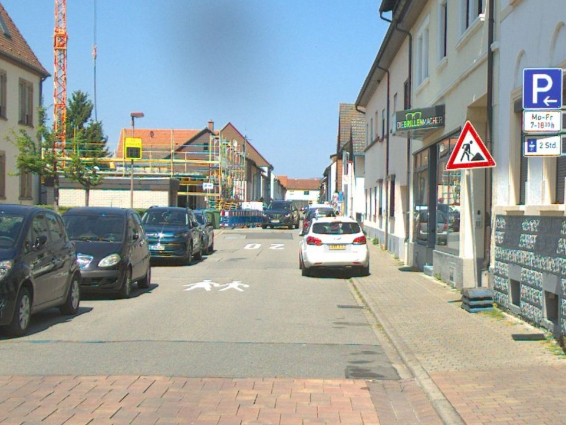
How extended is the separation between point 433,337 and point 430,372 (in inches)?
106

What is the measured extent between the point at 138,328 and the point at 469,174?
27.1 feet

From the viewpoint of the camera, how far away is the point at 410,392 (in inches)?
351

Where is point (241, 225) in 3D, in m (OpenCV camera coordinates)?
(-2.47, 0.72, 58.32)

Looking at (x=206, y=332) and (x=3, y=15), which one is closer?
(x=206, y=332)

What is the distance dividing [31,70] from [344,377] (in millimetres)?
41288

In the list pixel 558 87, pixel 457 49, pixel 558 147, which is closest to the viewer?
pixel 558 87

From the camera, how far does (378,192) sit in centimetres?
4334

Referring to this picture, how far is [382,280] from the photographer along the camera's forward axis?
906 inches

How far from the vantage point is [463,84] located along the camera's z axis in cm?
1921

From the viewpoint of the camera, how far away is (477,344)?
1154cm

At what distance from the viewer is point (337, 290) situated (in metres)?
20.9

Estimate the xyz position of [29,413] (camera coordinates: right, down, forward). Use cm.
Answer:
(-199, 152, 778)

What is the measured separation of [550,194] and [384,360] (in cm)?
343

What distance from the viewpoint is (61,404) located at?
26.6ft

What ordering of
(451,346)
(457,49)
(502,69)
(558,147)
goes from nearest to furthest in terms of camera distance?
1. (451,346)
2. (558,147)
3. (502,69)
4. (457,49)

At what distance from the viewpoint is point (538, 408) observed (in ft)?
24.9

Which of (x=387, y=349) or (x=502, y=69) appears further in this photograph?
(x=502, y=69)

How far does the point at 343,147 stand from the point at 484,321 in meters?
59.6

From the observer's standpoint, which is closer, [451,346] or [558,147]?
[451,346]

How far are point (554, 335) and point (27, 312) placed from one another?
22.1ft

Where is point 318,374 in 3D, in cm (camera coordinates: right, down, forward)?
(36, 159, 978)

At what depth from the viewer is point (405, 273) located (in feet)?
82.4
